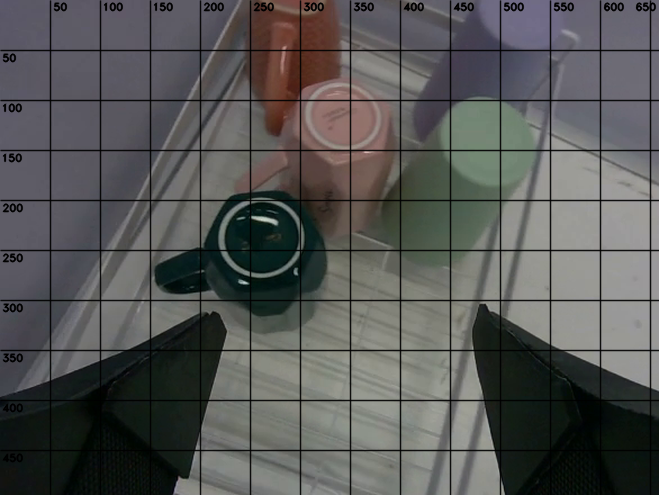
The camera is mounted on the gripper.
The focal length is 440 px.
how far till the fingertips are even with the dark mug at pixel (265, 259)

The dark mug at pixel (265, 259): 3.4 inches.

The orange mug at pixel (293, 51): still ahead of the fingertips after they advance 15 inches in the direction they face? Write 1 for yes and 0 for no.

0

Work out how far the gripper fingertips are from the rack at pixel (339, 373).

The fingertips are 9.5 inches from the rack at pixel (339, 373).

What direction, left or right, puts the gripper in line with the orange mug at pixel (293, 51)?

left

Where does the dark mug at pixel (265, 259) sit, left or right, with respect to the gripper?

Left, judging by the image.

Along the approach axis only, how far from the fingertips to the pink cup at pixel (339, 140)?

Around 6.1 inches to go.

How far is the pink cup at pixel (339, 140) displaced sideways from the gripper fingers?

0.3 inches to the left, more or less.

